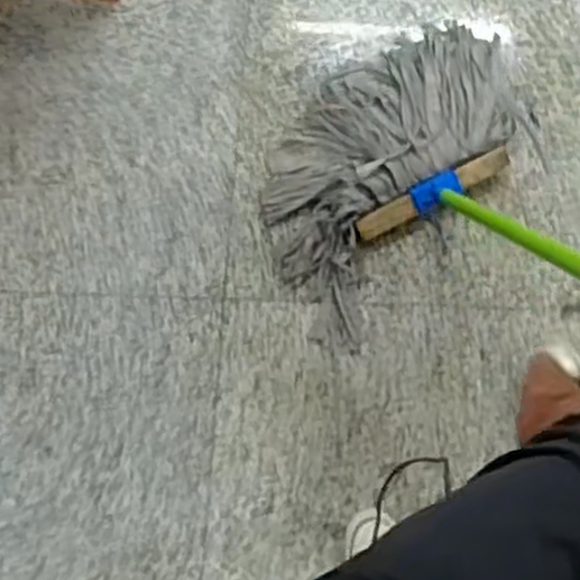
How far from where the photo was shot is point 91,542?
4.545 feet

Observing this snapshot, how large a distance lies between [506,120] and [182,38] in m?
0.596

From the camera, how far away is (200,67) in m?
1.486

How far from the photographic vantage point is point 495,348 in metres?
1.385

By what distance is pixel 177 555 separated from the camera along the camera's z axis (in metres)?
1.370

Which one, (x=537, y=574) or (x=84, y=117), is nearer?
(x=537, y=574)

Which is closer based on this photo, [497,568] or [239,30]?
[497,568]

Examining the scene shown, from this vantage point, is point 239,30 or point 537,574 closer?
point 537,574

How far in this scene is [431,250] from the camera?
1.408m

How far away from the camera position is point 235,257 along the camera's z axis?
1442 mm

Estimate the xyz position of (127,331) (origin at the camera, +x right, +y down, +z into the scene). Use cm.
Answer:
(-25.8, 6.0, 143.2)

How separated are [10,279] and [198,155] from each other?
365 millimetres

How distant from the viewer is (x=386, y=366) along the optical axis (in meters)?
1.392

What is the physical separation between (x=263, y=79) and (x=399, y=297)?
453 millimetres

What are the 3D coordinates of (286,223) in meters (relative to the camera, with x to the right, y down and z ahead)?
(-0.004, -0.114, 1.436)

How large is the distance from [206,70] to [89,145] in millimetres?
240

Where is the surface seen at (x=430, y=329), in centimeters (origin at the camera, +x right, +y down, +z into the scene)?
(23.0, 6.1, 139.5)

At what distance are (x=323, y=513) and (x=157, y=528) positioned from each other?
0.251 meters

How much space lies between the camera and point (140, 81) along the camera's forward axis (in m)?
1.490

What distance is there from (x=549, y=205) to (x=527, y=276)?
0.132 meters

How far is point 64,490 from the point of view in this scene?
55.20 inches
